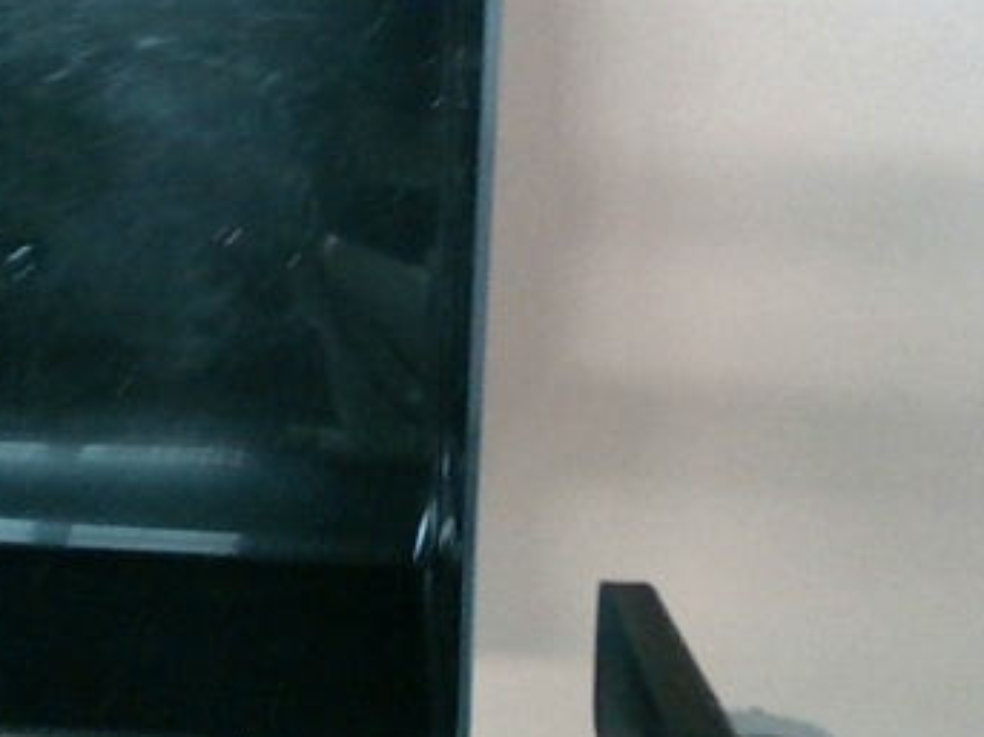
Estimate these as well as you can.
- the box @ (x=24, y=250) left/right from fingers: left 10.1 cm
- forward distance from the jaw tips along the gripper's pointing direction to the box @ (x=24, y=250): 22.4 cm
